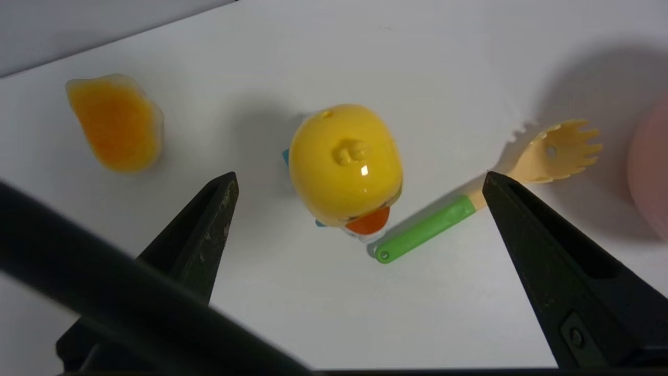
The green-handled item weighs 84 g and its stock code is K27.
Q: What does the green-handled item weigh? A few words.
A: It weighs 84 g
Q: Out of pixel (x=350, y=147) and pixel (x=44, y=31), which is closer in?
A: pixel (x=350, y=147)
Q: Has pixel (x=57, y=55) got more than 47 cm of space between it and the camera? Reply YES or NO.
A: NO
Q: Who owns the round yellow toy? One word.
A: Unknown
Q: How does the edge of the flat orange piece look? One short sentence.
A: It has a pale, translucent-looking border.
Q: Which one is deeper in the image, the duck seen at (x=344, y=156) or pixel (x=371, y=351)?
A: pixel (x=371, y=351)
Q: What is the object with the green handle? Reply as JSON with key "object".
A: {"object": "toy fork-like utensil"}
